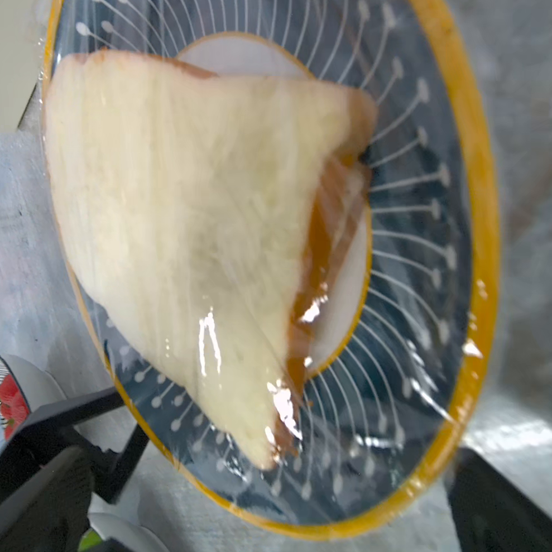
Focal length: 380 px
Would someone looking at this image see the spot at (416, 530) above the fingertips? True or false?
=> false
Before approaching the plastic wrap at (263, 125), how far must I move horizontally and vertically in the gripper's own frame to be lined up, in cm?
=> 0.4 cm left, 7.2 cm up
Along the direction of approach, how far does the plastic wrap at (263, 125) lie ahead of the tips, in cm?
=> 3.8 cm
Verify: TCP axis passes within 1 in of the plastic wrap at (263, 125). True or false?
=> false
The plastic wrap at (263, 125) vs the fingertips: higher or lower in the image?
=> higher
